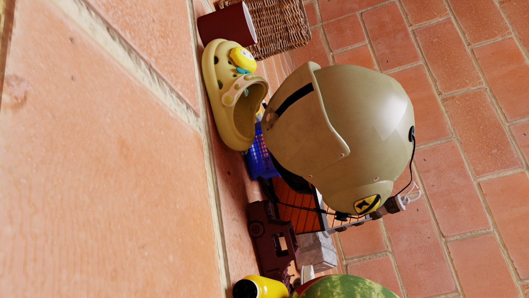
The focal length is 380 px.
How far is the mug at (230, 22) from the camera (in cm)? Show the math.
Edges: (200, 37), (252, 20)
True span ≈ 9.7 cm
Span in the image = √((252 - 200)² + (37 - 20)²) = 55 px
Distance = focal length × true span / span in the image = 380 × 9.7 / 55 = 67.0 cm
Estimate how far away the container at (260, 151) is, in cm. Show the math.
Edges: (255, 123), (275, 177)
True span ≈ 11.1 cm
Span in the image = √((275 - 255)² + (177 - 123)²) = 58 px
Distance = focal length × true span / span in the image = 380 × 11.1 / 58 = 72.7 cm
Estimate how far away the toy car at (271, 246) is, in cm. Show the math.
Edges: (264, 199), (290, 292)
True span ≈ 15.7 cm
Span in the image = √((290 - 264)² + (292 - 199)²) = 97 px
Distance = focal length × true span / span in the image = 380 × 15.7 / 97 = 61.5 cm
